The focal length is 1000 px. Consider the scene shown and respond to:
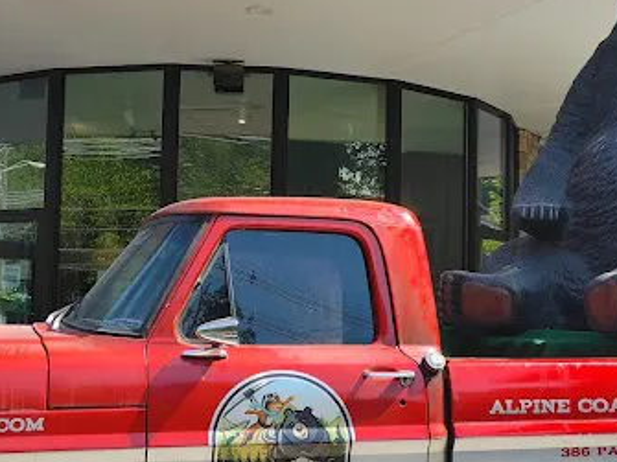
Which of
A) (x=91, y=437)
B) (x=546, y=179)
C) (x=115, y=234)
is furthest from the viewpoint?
(x=115, y=234)

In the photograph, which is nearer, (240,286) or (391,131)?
(240,286)

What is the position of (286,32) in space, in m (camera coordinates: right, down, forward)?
(-0.19, -1.71, 8.60)

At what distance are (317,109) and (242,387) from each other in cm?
688

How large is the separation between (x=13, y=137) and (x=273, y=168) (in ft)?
8.87

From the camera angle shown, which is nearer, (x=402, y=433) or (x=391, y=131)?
(x=402, y=433)

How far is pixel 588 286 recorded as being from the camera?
432cm

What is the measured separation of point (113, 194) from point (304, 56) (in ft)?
7.65

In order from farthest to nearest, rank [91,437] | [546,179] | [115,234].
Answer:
[115,234] > [546,179] > [91,437]

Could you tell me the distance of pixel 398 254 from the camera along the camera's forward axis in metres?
3.90

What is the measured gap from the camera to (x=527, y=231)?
501 cm

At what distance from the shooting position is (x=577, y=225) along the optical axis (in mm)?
4849

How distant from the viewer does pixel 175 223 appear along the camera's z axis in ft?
12.7

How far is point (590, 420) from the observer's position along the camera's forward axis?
3845mm

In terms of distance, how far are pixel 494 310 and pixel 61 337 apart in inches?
79.3

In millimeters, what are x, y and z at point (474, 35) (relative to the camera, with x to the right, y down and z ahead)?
(1431, -1683, 8632)

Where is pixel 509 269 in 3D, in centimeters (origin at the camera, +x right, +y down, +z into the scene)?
(98, 19, 487)

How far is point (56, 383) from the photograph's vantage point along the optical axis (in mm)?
3426

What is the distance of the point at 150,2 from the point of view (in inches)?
304

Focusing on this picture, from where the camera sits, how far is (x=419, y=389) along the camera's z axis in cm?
371

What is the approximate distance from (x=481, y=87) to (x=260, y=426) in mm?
7879

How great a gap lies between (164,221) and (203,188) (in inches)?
233

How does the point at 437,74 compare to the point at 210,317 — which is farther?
the point at 437,74
